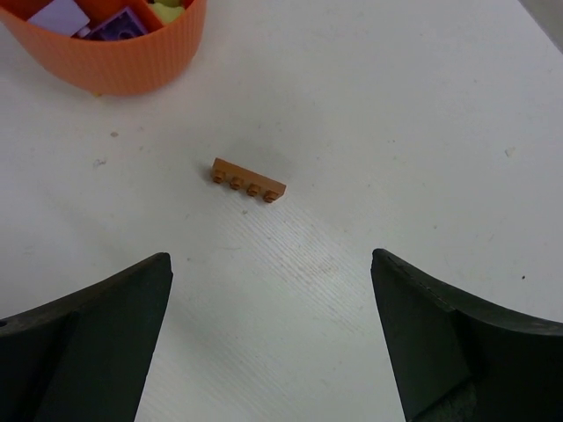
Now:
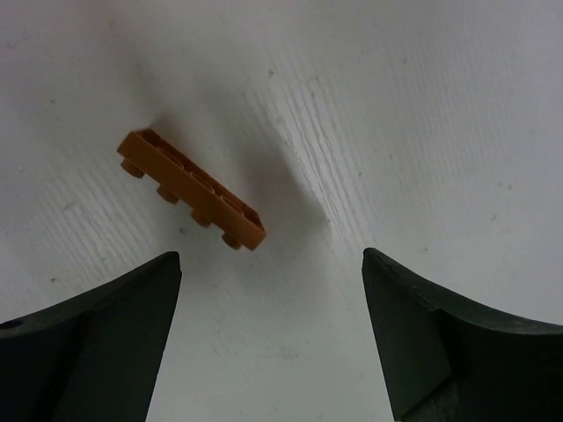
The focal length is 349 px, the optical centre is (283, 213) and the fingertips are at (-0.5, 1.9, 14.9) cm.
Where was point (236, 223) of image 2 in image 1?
[270, 183]
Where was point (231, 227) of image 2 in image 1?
[269, 185]
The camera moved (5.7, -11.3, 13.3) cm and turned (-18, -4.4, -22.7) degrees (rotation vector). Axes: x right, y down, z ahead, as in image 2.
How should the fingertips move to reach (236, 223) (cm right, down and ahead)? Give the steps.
In image 1: (270, 183)
Lens distortion: small
Corrected for the turn = (270, 183) rotated by (18, 4.4, 22.7) degrees = (333, 71)
Shift in y = 71 - 223 = -152 px
Pixels from centre = 71 - 213 = -142 px
Depth = (focal length * move down - pixels from centre * move ahead) / shift = (349 * (-11.3) - (-142) * 13.3) / (-152) = (-3943.7 - (-1888.6)) / (-152) = -2055.1 / (-152) = 13.5 cm
Right of the camera = (x - centre x) * depth / focal length = (236 - 283) * 13.5 / 349 = -1.8 cm
Down from the camera = (y - centre y) * depth / focal length = (223 - 213) * 13.5 / 349 = 0.4 cm
From the fingertips = (right, down, depth) - fingertips = (-1.8, 0.4, 13.5) - (-0.5, 1.9, 14.9) = (-1.3, -1.5, -1.4) cm
Is that point where the fingertips would close? no
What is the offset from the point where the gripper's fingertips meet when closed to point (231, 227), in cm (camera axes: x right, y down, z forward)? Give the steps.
In image 1: (269, 185)
Lens distortion: small
Corrected for the turn = (269, 185) rotated by (18, 4.4, 22.7) degrees = (331, 73)
Shift in y = 73 - 227 = -154 px
Pixels from centre = 73 - 213 = -140 px
Depth = (focal length * move down - pixels from centre * move ahead) / shift = (349 * (-11.3) - (-140) * 13.3) / (-154) = (-3943.7 - (-1862)) / (-154) = -2081.7 / (-154) = 13.5 cm
Right of the camera = (x - centre x) * depth / focal length = (231 - 283) * 13.5 / 349 = -2.0 cm
Down from the camera = (y - centre y) * depth / focal length = (227 - 213) * 13.5 / 349 = 0.5 cm
From the fingertips = (right, down, depth) - fingertips = (-2.0, 0.5, 13.5) - (-0.5, 1.9, 14.9) = (-1.5, -1.4, -1.4) cm
Is that point where the fingertips would close? no
